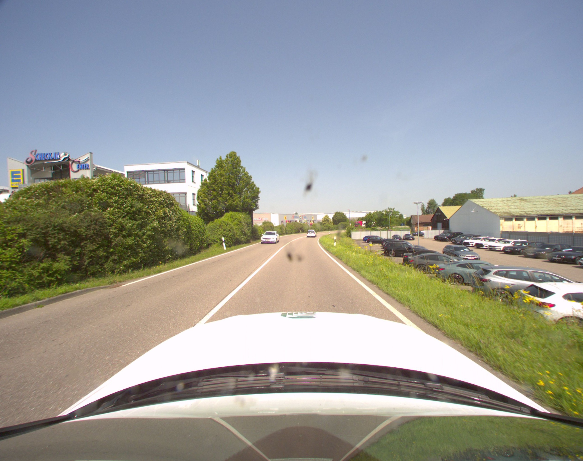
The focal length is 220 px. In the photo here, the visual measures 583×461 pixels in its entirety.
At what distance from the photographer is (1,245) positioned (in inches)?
191

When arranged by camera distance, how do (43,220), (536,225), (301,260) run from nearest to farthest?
(43,220) → (301,260) → (536,225)

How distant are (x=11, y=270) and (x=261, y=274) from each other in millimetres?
5942

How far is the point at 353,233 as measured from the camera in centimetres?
6027

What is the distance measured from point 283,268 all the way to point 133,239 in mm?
5607

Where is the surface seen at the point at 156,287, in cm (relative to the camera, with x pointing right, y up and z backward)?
(-389, -162, -612)

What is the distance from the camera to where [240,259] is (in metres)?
11.8

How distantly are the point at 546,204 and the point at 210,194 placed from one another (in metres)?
53.2

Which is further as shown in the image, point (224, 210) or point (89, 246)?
point (224, 210)

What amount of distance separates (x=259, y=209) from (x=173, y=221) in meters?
17.0

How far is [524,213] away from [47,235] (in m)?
51.1

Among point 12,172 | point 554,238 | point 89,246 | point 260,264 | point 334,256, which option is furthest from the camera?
point 12,172

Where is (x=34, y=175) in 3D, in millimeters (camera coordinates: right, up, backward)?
(-48941, 9925, -40814)

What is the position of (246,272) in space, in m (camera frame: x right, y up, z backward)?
(-1.83, -1.59, -8.11)

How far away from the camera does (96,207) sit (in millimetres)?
7073

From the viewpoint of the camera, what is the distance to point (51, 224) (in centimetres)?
571

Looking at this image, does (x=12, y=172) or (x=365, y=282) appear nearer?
(x=365, y=282)

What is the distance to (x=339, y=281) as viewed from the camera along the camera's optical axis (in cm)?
666

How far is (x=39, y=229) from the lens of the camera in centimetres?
545

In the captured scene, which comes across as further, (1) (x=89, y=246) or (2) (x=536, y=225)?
(2) (x=536, y=225)

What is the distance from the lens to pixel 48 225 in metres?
5.65

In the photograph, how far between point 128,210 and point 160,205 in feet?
6.38

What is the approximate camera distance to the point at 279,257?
12.8 metres
